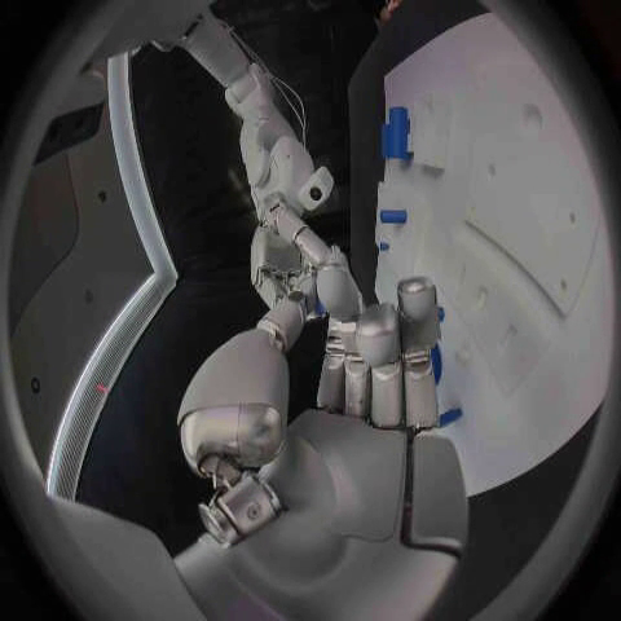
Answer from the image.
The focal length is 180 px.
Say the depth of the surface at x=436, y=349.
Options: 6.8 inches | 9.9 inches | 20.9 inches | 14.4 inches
6.8 inches
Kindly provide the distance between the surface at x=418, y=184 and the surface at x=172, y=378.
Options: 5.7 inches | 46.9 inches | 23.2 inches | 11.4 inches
46.9 inches
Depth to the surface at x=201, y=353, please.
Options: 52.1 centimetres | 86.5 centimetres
86.5 centimetres
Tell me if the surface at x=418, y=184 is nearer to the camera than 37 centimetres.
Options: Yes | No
Yes
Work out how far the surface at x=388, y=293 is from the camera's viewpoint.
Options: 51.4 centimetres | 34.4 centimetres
34.4 centimetres
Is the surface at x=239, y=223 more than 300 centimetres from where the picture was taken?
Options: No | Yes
No
